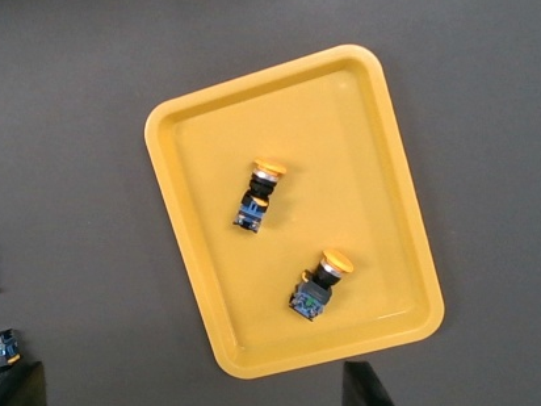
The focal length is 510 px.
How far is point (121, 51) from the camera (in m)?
0.59
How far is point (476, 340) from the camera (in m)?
0.58
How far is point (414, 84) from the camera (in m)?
0.55
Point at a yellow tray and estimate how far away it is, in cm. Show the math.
Location: (314, 113)
Endpoints: (254, 74), (339, 357)
Apparent size = √((339 - 254)² + (357 - 74)²) = 295 px
Real size ≈ 33.2 cm
Depth = focal length · real size / apparent size = 510 · 33.2 / 295 = 57.4 cm
